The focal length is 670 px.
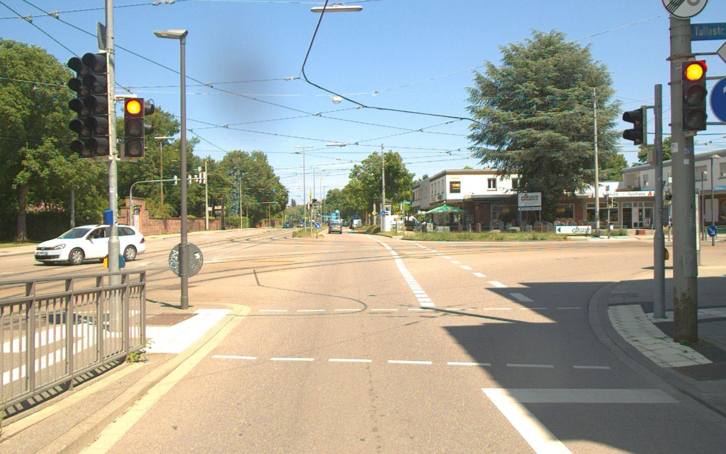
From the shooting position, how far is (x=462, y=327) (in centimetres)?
984

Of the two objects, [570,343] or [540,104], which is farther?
[540,104]

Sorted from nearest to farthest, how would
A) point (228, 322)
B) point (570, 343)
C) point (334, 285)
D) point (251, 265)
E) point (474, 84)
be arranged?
point (570, 343), point (228, 322), point (334, 285), point (251, 265), point (474, 84)

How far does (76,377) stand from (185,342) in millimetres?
2809

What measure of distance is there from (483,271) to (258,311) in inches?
398

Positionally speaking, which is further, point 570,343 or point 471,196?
point 471,196

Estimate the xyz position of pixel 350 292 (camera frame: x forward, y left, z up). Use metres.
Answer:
(14.66, 0.27, -1.37)

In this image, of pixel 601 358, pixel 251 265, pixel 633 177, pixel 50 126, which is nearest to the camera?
pixel 601 358

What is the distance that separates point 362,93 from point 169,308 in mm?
27406

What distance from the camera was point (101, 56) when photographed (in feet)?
29.3

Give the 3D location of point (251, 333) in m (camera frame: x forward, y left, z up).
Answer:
(9.44, 1.58, -1.43)

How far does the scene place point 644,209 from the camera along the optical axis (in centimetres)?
7132

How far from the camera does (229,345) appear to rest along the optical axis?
27.8ft

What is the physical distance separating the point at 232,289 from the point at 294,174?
4165 centimetres

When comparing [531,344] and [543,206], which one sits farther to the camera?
[543,206]

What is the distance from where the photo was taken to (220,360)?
294 inches

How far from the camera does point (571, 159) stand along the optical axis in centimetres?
5917

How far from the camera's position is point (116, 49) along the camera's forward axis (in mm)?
9493

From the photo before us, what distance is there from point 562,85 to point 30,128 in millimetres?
45449

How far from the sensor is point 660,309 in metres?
10.4

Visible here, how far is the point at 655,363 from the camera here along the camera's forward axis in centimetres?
739

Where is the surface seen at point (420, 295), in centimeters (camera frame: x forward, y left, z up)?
(1380, -119, -136)

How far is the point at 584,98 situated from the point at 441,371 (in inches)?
2441
